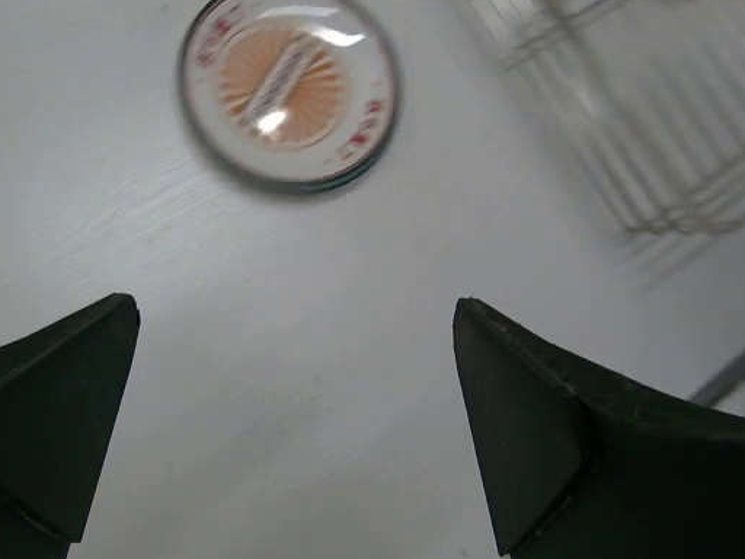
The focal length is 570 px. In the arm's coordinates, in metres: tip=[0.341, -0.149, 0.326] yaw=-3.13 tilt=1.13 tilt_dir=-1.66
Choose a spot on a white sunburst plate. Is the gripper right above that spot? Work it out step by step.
White sunburst plate: at (288, 80)
Spot straight below the gripper: (227, 357)
Error right in the picture ≈ 0.040 m
Error up in the picture ≈ 0.224 m
Picture right, in the arm's axes = (cos(yaw), sin(yaw)) = (cos(-3.13), sin(-3.13)) = (-1.000, -0.012)
Picture up, in the arm's axes = (-sin(yaw), cos(yaw)) = (0.012, -1.000)
Move = error right · picture right + error up · picture up = 0.040 · (-1.000, -0.012) + 0.224 · (0.012, -1.000) = (-0.037, -0.224) m
New position = tip + move = (0.341, -0.149) + (-0.037, -0.224) = (0.304, -0.373) m
Distance to move = √((-0.037)² + (-0.224)²) = 0.227 m
Lined up (within 0.02 m)? 0.227 ≥ 0.02, so no
